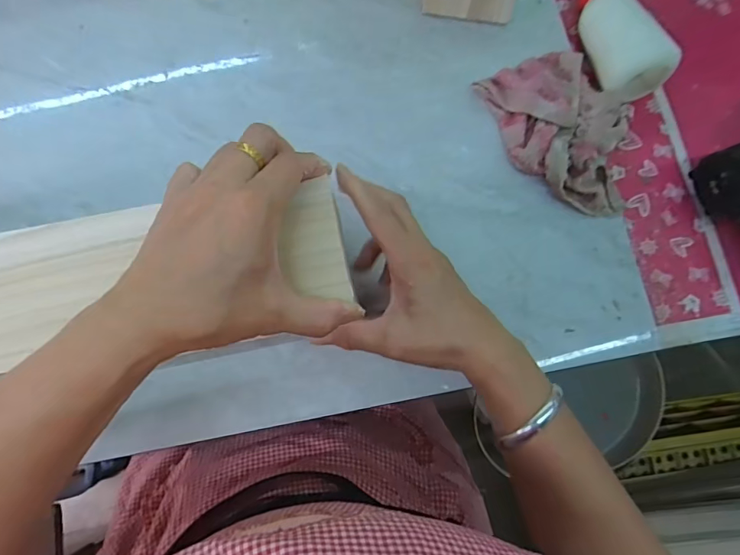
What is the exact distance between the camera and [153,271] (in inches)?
9.02

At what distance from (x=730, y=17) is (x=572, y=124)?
0.24 metres

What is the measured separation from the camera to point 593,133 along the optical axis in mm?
402

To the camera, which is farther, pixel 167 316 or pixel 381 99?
pixel 381 99

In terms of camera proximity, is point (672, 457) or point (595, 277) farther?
point (672, 457)

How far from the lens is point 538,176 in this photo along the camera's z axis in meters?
0.42

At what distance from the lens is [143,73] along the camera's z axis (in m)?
0.45

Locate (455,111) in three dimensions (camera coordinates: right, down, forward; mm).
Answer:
(82, -160, 435)

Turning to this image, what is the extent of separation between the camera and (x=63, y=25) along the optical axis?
1.484 feet

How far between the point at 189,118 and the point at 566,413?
418 millimetres

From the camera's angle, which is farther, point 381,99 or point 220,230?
point 381,99

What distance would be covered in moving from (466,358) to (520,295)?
13.8 centimetres

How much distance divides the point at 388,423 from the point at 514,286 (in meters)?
0.19

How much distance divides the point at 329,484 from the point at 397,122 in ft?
1.07

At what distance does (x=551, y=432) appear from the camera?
30.9 cm

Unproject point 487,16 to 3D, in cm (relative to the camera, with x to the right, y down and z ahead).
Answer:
(11.7, -26.0, 45.1)

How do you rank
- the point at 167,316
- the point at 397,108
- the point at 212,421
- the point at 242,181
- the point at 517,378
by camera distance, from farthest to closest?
the point at 397,108, the point at 212,421, the point at 517,378, the point at 242,181, the point at 167,316

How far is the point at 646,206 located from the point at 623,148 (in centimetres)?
6.2

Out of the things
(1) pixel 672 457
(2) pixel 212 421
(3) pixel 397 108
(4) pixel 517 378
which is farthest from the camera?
(1) pixel 672 457

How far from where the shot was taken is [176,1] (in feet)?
1.51

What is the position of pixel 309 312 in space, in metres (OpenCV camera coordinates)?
(-0.034, 0.020, 0.259)

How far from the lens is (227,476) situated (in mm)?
396

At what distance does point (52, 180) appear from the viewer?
0.42m
